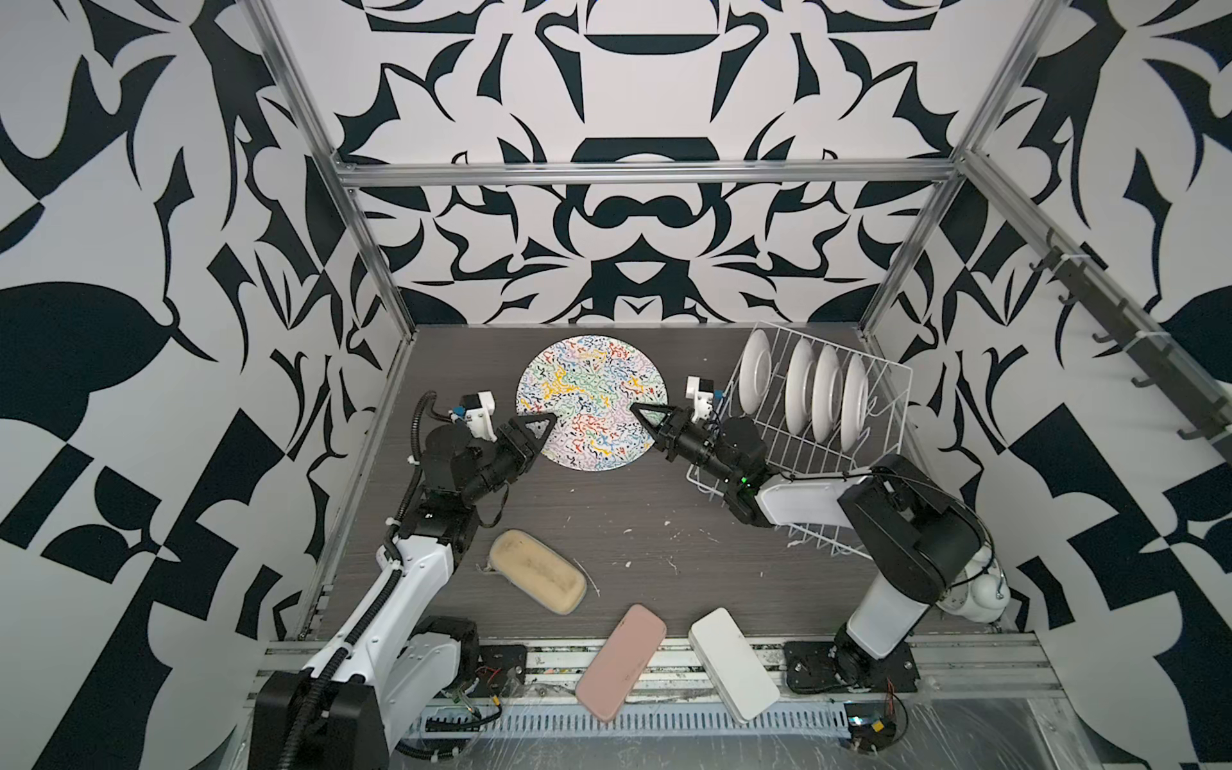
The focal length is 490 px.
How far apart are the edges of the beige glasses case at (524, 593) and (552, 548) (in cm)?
8.2
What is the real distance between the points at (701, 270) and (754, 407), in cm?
36.7
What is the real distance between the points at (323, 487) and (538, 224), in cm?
68.8
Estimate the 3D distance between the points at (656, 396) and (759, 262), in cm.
51.4
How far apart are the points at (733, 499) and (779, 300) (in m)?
0.682
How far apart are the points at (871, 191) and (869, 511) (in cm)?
78.3
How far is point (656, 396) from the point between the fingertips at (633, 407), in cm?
4.5
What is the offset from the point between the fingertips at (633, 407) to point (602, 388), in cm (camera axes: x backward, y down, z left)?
-1.3, -3.2, 5.4
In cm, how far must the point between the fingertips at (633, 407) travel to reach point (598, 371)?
9.0
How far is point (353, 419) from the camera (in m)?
1.034
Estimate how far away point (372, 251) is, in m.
1.087
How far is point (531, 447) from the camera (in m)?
0.714
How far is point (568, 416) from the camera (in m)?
0.815
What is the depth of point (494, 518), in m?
0.708
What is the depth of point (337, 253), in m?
0.982
